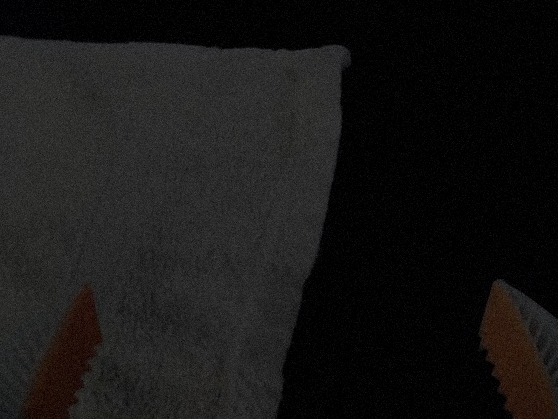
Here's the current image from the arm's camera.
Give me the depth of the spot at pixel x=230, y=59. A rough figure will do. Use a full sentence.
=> The spot at pixel x=230, y=59 appears at a camera distance of 8 inches.
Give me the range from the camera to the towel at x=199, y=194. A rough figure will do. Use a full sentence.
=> Looking through the camera, the towel at x=199, y=194 is about 7 inches away.
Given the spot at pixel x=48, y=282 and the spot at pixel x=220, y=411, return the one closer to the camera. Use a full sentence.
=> Between the spot at pixel x=220, y=411 and the spot at pixel x=48, y=282, the nearer to the camera turns out to be the spot at pixel x=220, y=411.
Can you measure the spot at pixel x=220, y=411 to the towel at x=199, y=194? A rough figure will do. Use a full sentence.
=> Going straight from the spot at pixel x=220, y=411 to the towel at x=199, y=194 covers 3 inches.
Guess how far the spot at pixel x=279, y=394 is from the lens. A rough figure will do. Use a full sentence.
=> Looking through the camera, the spot at pixel x=279, y=394 is about 6 inches away.
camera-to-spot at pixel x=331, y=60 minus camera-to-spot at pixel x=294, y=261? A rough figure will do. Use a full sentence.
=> Relative to the spot at pixel x=294, y=261, the spot at pixel x=331, y=60 is further back by 1 inch.
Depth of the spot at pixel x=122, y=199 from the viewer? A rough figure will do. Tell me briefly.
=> The spot at pixel x=122, y=199 sits 7 inches from the camera.
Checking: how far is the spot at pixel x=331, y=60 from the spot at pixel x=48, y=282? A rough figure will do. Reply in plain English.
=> Straight-line distance, the spot at pixel x=331, y=60 to the spot at pixel x=48, y=282: 5 inches.
